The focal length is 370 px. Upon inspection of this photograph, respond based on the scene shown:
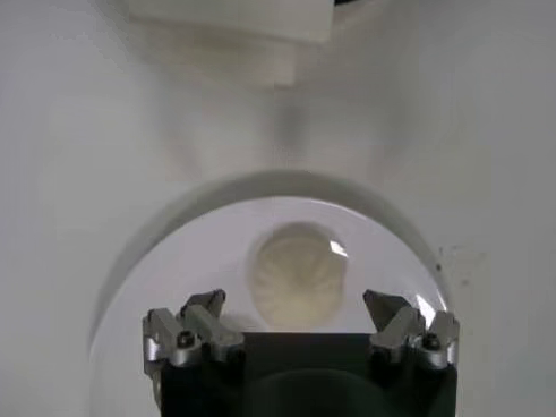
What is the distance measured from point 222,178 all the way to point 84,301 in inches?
5.99

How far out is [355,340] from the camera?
159mm

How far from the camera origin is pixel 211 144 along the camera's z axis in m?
0.32

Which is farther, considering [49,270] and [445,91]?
[445,91]

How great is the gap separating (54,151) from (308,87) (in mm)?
221

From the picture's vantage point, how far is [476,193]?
35.1 centimetres

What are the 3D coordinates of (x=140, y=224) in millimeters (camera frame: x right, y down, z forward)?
(-115, 14, 310)

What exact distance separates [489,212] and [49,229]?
393 millimetres

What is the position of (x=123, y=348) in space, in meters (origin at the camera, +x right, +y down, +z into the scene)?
(-0.123, 0.112, 0.294)

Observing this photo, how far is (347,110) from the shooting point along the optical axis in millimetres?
336

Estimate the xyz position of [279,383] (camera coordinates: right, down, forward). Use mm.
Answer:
(0, 61, 129)

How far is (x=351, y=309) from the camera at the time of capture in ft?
1.07

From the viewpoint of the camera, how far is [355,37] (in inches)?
13.34

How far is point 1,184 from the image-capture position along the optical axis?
29.8 cm

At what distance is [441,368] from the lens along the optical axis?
14.4 cm

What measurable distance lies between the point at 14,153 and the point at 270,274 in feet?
0.76

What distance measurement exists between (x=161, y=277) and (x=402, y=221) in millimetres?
217

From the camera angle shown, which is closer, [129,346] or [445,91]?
[129,346]

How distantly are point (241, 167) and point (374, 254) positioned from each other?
139 mm

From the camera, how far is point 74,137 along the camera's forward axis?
0.31 meters

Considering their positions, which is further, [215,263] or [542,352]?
[542,352]
